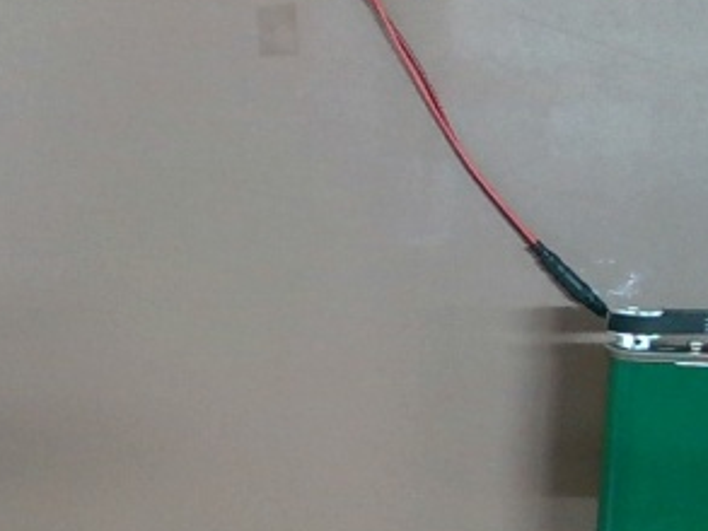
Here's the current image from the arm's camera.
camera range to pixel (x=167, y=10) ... 543 millimetres
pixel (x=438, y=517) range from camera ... 595 millimetres
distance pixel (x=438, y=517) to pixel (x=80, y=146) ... 316 millimetres
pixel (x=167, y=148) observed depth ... 551 millimetres
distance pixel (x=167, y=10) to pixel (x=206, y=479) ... 286 millimetres
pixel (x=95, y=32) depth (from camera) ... 538 millimetres
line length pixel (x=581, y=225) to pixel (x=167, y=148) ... 251 millimetres
